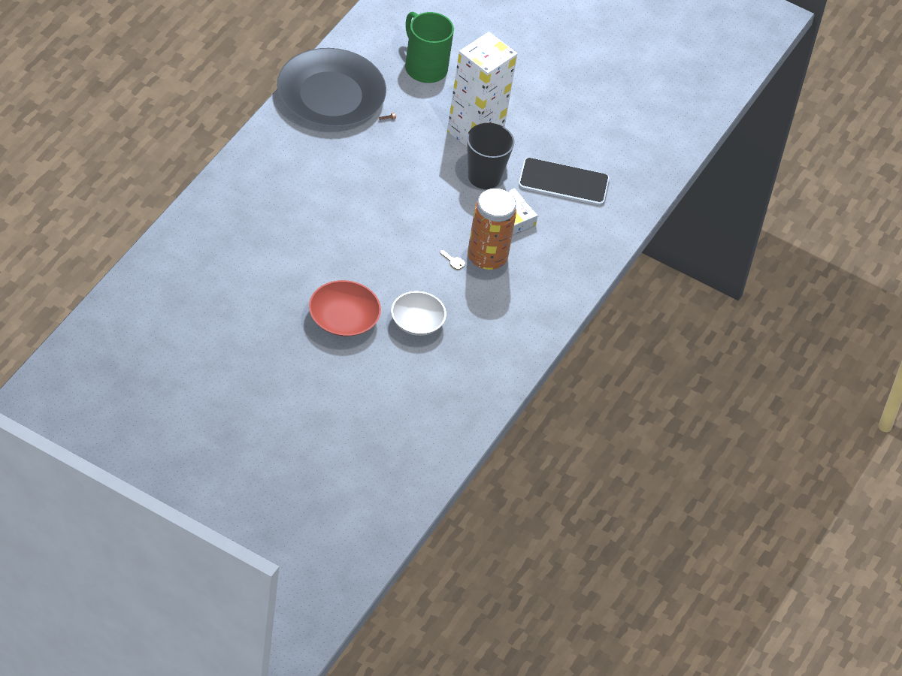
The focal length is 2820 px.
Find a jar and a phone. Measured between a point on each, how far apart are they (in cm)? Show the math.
Jar: pixel (491, 229), depth ≈ 471.9 cm
Phone: pixel (564, 181), depth ≈ 494.3 cm
Offset in the image plane ≈ 15.9 cm
Depth offset = 494.3 - 471.9 = 22.4 cm
Straight-line distance = √(offset in the image plane² + depth offset²) = √(15.9² + 22.4²) = 27.5 cm
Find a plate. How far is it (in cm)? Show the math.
Position in the image: (331, 86)
Edges: (277, 87), (385, 87)
Apparent size = 385 - 277 = 108 px
True size ≈ 19.3 cm
Depth = focal length × true size / apparent size = 2820 × 19.3 / 108 = 503.9 cm
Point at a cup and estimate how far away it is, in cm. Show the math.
Position in the image: (488, 154)
Edges: (490, 123), (490, 188)
Apparent size = 188 - 123 = 65 px
True size ≈ 11.2 cm
Depth = focal length × true size / apparent size = 2820 × 11.2 / 65 = 485.9 cm
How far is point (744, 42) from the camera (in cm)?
522.9
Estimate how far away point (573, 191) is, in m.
4.93
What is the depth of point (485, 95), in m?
4.87
